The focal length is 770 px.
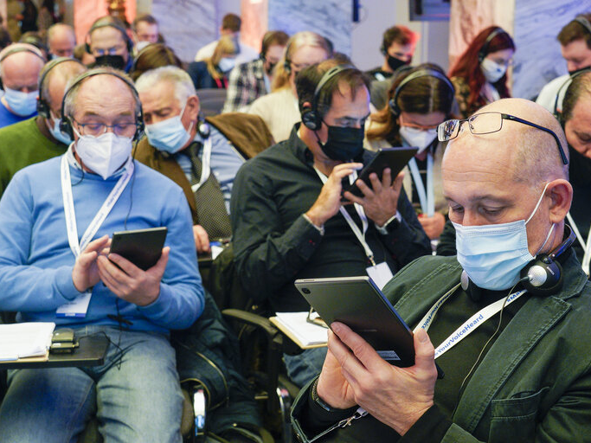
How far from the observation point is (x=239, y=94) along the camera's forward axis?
23.8 feet

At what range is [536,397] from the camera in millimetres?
1699

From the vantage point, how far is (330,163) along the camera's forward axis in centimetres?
363

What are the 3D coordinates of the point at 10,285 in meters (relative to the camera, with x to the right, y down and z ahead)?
(-1.08, 0.24, 2.90)

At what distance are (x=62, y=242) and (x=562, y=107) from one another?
7.37ft

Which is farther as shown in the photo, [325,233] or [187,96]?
[187,96]

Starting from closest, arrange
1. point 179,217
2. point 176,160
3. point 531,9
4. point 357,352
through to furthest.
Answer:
point 357,352, point 179,217, point 176,160, point 531,9

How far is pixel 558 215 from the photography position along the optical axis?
75.7 inches

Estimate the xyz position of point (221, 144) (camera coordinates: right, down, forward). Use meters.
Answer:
(-0.44, -0.46, 4.57)

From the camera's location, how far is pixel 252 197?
344 cm

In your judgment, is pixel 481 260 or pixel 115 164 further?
pixel 115 164

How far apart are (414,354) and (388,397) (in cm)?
12

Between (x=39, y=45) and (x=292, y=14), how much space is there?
10.7 ft

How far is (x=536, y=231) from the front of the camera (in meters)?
1.93

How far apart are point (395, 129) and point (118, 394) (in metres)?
2.38

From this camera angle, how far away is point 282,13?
9.75 meters

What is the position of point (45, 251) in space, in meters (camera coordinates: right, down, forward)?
(-1.00, 0.12, 3.06)

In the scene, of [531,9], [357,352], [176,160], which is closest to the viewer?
[357,352]

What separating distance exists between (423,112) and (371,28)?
31.9ft

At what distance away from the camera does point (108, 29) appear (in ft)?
19.1

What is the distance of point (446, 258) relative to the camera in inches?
91.3

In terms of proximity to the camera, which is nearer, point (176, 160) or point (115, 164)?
point (115, 164)

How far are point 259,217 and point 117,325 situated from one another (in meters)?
0.80
